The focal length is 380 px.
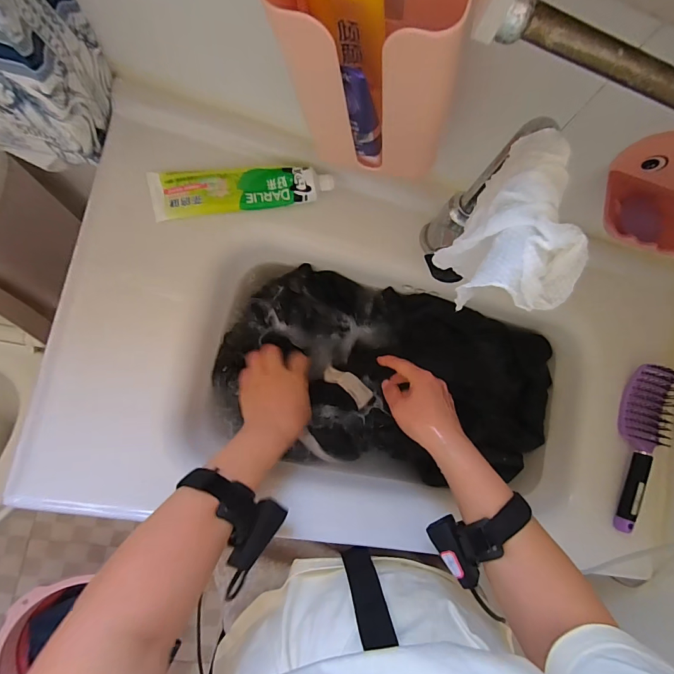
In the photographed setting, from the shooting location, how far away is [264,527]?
37.6 cm

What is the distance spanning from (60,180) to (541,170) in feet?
2.485

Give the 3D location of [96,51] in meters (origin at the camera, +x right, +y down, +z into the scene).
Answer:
(-0.237, -0.283, 0.468)

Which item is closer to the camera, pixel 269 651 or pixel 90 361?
pixel 269 651

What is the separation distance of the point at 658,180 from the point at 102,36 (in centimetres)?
60.0

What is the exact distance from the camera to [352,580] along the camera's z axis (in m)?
0.394

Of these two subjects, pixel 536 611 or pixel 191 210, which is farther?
pixel 191 210

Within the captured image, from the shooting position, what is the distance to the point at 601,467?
490 millimetres

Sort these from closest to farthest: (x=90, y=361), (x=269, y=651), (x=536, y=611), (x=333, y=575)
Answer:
1. (x=536, y=611)
2. (x=269, y=651)
3. (x=333, y=575)
4. (x=90, y=361)

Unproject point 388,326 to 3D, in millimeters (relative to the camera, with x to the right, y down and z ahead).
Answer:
(79, -10, 556)

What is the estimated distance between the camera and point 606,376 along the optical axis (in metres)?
0.517

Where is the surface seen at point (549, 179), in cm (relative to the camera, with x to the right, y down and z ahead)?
(14.9, -10.6, 26.4)

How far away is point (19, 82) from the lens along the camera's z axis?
41.1 centimetres

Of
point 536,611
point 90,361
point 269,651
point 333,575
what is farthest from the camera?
point 90,361

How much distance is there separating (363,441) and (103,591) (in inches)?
12.63

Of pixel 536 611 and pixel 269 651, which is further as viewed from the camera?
pixel 269 651

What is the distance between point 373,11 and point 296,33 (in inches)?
2.82

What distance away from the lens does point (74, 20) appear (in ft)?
1.433

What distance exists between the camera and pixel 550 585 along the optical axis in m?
0.287

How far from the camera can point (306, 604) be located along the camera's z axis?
0.385 m

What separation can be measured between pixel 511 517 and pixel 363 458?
0.749ft

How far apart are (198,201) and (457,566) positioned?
498 millimetres

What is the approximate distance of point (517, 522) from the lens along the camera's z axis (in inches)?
12.72
